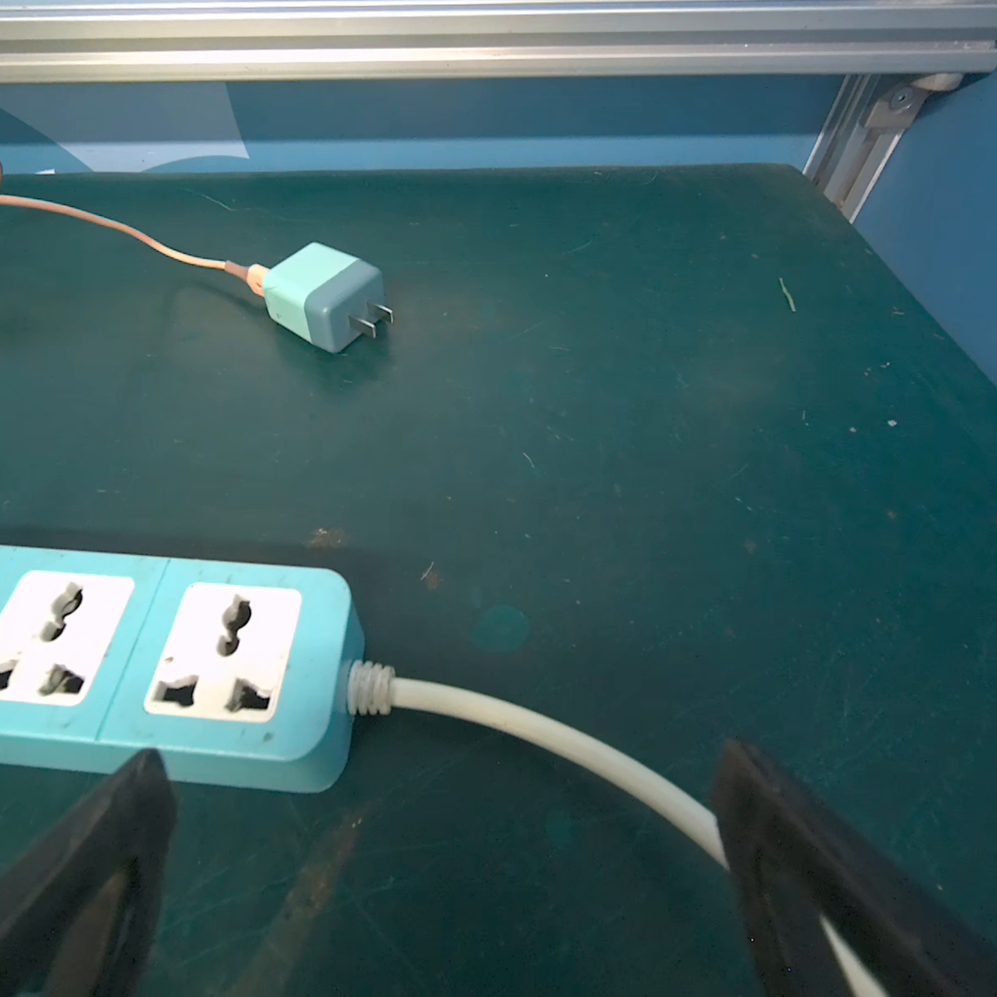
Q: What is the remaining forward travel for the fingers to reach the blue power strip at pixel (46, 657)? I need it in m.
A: 0.051 meters
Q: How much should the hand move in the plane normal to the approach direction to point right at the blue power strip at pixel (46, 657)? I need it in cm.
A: left: 10.6 centimeters, then down: 2.3 centimeters
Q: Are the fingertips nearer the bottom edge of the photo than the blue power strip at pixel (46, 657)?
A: yes
